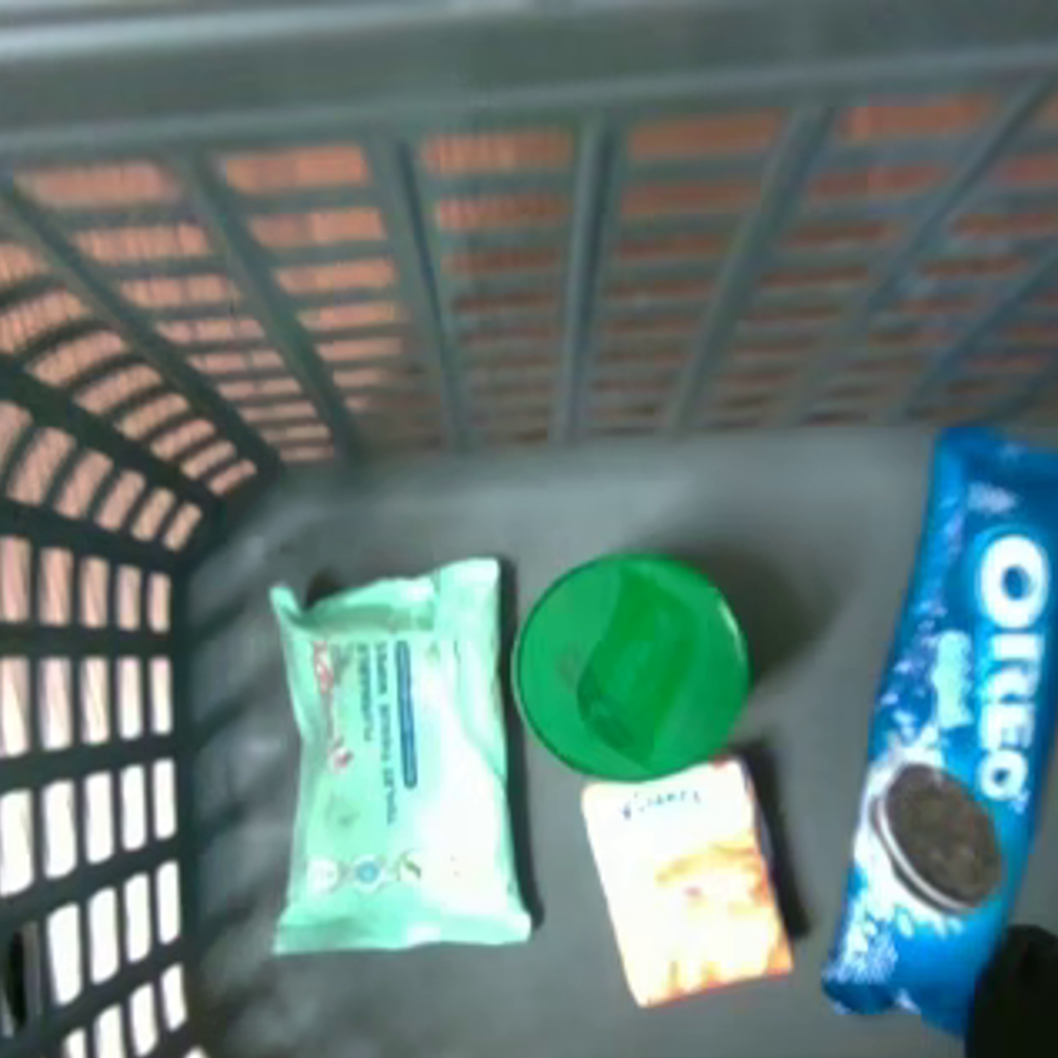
The real width of the blue cookie pack is roughly 5.8 centimetres.
The direct distance between the green lid near (632, 662) and the pale green wipes packet near (398, 759) works out to 9.8 centimetres.
Judging from the image, the blue cookie pack is about 19.5 centimetres long.
Of the blue cookie pack and the green lid, the one nearer the lens is the green lid.
A string stretched from the blue cookie pack near (972, 715) to the small orange packet near (682, 876) would measure 11.2 centimetres.
